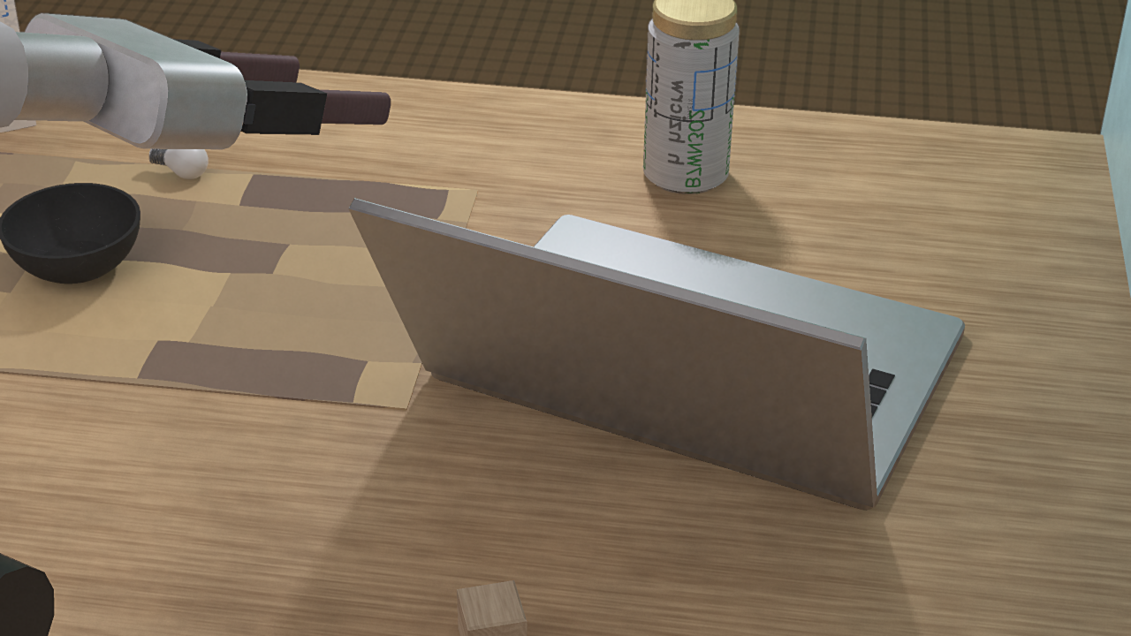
Which object has the greater depth, the laptop seen at (671, 345) or the bowl seen at (71, 230)?
=> the bowl
How far away from the viewer does point (513, 584) sit?
=> ~105 centimetres
How much distance separates the camera from point (667, 275)?
=> ~134 centimetres
is point (839, 488) nearer to camera compared to point (847, 291)
=> yes
camera to the jar seen at (690, 94) distance pls
=> ~140 centimetres
